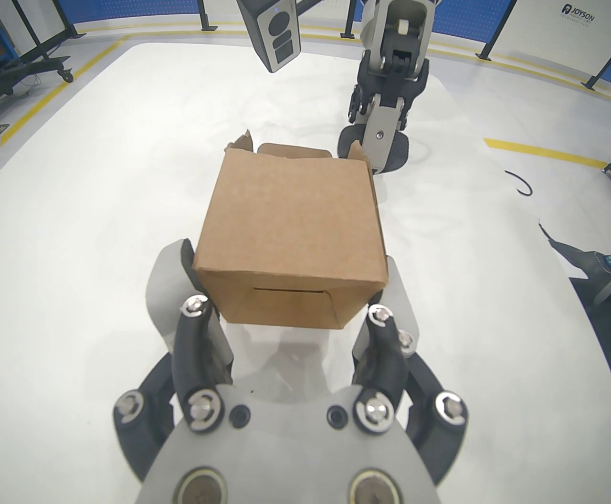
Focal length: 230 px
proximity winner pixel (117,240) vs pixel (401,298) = pixel (401,298)
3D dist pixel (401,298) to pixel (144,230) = 7.9 inches
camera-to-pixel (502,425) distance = 5.3 inches
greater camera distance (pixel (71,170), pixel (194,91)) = pixel (194,91)
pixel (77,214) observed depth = 7.7 inches
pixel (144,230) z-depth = 7.5 inches
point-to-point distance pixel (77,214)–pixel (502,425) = 14.4 inches
